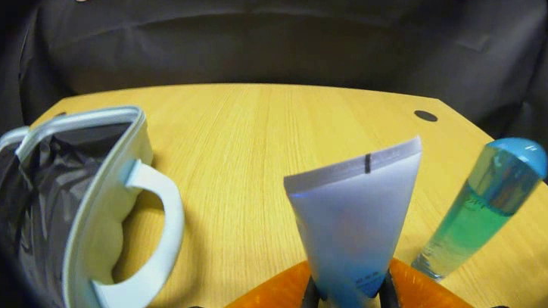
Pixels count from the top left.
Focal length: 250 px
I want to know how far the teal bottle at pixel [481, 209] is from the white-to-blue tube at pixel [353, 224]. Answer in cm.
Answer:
7.4 cm
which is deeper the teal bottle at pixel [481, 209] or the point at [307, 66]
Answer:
the point at [307, 66]
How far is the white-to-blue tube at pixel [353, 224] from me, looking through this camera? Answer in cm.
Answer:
6.7 cm
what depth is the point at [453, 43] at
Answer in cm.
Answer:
41.4 cm
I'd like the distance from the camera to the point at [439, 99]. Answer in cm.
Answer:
51.9 cm
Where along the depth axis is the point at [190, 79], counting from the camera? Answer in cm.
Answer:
49.7 cm
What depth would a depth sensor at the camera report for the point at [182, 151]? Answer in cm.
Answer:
29.7 cm
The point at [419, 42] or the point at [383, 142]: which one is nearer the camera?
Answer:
the point at [383, 142]
